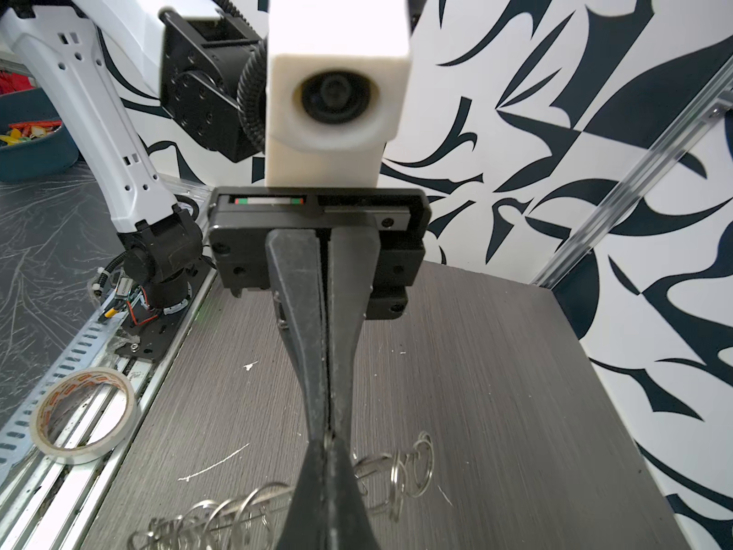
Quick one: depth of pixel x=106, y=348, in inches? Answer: 14.1
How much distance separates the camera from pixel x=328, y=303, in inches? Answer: 4.5
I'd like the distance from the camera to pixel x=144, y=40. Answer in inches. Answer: 7.9
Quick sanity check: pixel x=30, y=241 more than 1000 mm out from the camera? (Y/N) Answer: N
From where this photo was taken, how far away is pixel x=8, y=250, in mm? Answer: 404
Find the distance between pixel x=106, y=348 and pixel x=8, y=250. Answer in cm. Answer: 25.2
